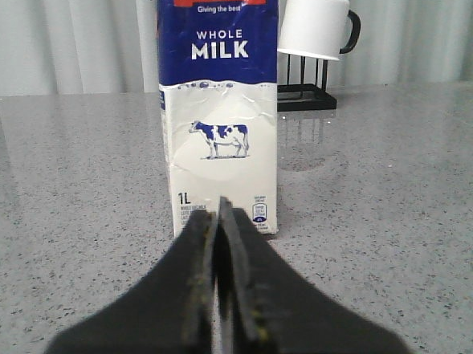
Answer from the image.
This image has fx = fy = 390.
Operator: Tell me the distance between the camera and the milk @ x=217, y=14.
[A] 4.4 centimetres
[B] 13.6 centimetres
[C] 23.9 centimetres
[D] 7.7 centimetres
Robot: [C] 23.9 centimetres
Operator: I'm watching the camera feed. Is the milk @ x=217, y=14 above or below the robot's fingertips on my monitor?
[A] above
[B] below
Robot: [A] above
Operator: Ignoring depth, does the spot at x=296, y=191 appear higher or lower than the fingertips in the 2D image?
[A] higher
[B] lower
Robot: [A] higher
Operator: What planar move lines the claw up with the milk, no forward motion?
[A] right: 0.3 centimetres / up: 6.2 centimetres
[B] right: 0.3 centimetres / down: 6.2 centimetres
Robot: [A] right: 0.3 centimetres / up: 6.2 centimetres
